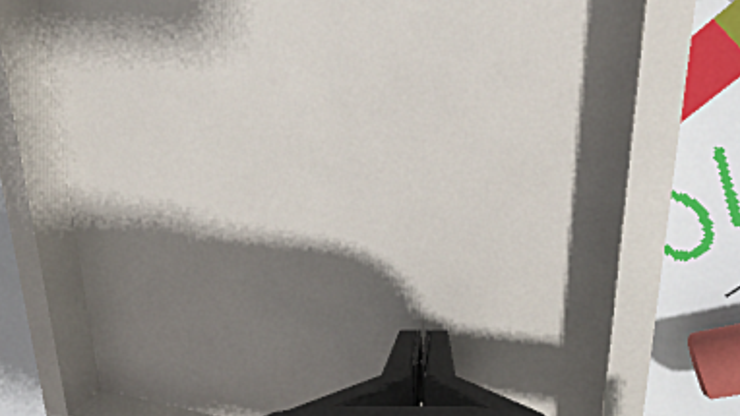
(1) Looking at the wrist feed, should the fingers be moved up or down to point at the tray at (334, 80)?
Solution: up
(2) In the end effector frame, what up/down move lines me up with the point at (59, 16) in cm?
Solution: 8 cm up
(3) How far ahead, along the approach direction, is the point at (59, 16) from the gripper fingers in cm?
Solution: around 2 cm
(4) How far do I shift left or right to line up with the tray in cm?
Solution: 2 cm left
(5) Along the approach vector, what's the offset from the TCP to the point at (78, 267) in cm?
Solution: around 3 cm
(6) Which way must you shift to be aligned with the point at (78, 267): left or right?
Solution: left
